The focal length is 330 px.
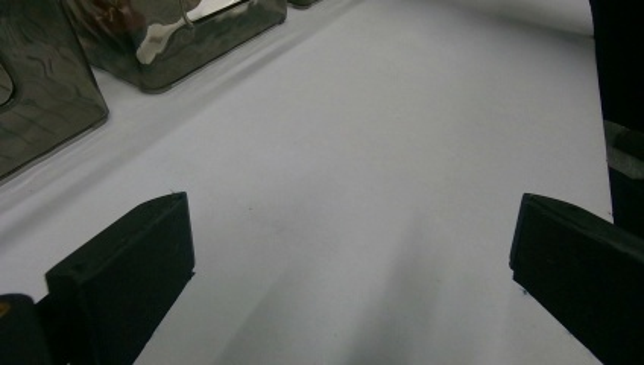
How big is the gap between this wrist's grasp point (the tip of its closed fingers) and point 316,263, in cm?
4.5

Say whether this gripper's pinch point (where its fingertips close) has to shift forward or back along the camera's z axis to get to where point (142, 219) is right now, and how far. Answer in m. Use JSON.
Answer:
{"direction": "back", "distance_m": 0.044}

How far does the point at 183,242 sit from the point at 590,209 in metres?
0.22

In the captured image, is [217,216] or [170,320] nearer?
[170,320]

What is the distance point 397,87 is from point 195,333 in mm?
206

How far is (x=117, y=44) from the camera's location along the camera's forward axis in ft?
0.61

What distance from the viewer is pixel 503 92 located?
0.865 ft

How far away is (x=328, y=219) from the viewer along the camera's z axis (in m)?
0.16

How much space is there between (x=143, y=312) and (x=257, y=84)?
0.18 meters

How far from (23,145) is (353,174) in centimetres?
15.7

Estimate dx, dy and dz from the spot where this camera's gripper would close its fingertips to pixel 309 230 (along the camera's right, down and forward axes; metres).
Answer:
(-0.016, 0.015, 0.043)

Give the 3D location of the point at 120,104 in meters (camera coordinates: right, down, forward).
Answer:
(-0.120, -0.046, 0.195)

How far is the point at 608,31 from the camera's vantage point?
1.092ft

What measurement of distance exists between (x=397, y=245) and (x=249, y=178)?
8.1cm

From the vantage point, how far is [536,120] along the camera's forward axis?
24.2cm

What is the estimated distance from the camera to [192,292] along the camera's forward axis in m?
0.13

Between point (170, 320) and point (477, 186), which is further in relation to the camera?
point (477, 186)

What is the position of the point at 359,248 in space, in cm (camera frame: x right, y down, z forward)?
(1.7, 3.1, 15.3)

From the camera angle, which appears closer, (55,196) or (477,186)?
(55,196)

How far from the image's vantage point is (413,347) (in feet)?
0.42

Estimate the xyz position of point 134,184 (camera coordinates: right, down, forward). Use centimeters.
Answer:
(-9.1, 0.1, 16.0)

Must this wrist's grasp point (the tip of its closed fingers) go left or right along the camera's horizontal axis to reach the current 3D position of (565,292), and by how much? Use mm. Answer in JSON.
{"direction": "right", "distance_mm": 45}

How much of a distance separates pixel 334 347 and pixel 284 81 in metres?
0.17

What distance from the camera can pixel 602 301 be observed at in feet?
0.21

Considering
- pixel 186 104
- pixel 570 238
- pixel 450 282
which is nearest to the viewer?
pixel 570 238

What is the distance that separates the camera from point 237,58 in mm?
244

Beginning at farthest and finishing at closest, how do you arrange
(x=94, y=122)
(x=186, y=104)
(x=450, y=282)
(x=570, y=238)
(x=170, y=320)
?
(x=186, y=104) > (x=94, y=122) > (x=450, y=282) > (x=170, y=320) > (x=570, y=238)
